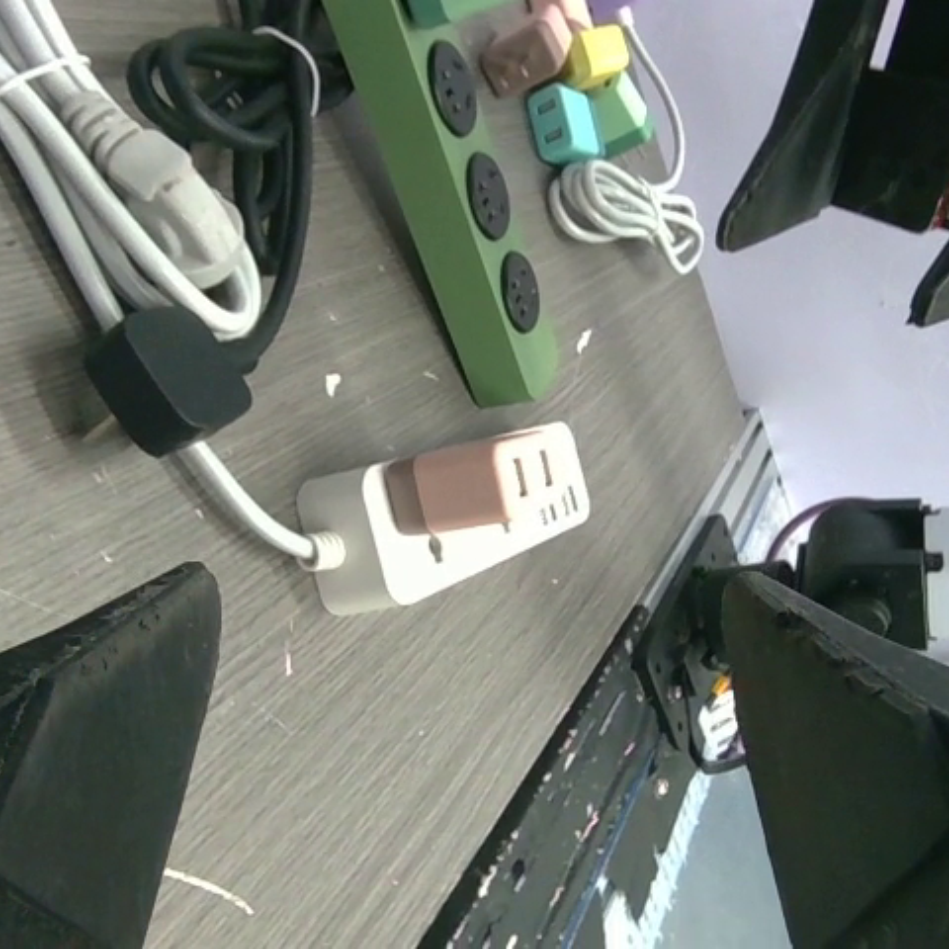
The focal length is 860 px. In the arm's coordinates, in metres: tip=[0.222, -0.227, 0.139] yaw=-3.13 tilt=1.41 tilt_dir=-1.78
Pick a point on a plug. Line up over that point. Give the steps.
Plug: pixel (171, 386)
Going straight down, the gripper lands at: (68, 669)
Offset right in the picture ≈ -0.010 m (as if seen from straight overhead; perspective puts the point's pixel right of the landing spot)
Offset up in the picture ≈ 0.063 m
Picture right, in the arm's axes = (cos(yaw), sin(yaw)) = (cos(-3.13), sin(-3.13)) = (-1.000, -0.012)
Picture up, in the arm's axes = (-sin(yaw), cos(yaw)) = (0.012, -1.000)
Move = offset right × picture right + offset up × picture up = -0.010 × (-1.000, -0.012) + 0.063 × (0.012, -1.000) = (0.011, -0.063) m
Goal = tip + move = (0.222, -0.227) + (0.011, -0.063) = (0.233, -0.290) m
Length of the move = √(0.011² + (-0.063)²) = 0.064 m
Lined up already (within 0.02 m)? 0.064 ≥ 0.02, so no
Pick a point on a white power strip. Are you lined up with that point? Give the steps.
White power strip: pixel (398, 568)
Going straight down, the gripper lands at: (68, 669)
Offset right in the picture ≈ 0.090 m
Offset up in the picture ≈ 0.045 m
Picture right, in the arm's axes = (cos(yaw), sin(yaw)) = (cos(-3.13), sin(-3.13)) = (-1.000, -0.012)
Picture up, in the arm's axes = (-sin(yaw), cos(yaw)) = (0.012, -1.000)
Move = offset right × picture right + offset up × picture up = 0.090 × (-1.000, -0.012) + 0.045 × (0.012, -1.000) = (-0.089, -0.046) m
Goal = tip + move = (0.222, -0.227) + (-0.089, -0.046) = (0.133, -0.273) m
Length of the move = √((-0.089)² + (-0.046)²) = 0.100 m
Lined up (within 0.02 m)? 0.100 ≥ 0.02, so no
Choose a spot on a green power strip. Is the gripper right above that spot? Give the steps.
Green power strip: pixel (422, 87)
Going straight down, the gripper lands at: (68, 669)
Offset right in the picture ≈ 0.060 m
Offset up in the picture ≈ 0.220 m
Picture right, in the arm's axes = (cos(yaw), sin(yaw)) = (cos(-3.13), sin(-3.13)) = (-1.000, -0.012)
Picture up, in the arm's axes = (-sin(yaw), cos(yaw)) = (0.012, -1.000)
Move = offset right × picture right + offset up × picture up = 0.060 × (-1.000, -0.012) + 0.220 × (0.012, -1.000) = (-0.057, -0.221) m
Goal = tip + move = (0.222, -0.227) + (-0.057, -0.221) = (0.165, -0.448) m
Length of the move = √((-0.057)² + (-0.221)²) = 0.228 m
Lined up (within 0.02 m)? 0.228 ≥ 0.02, so no
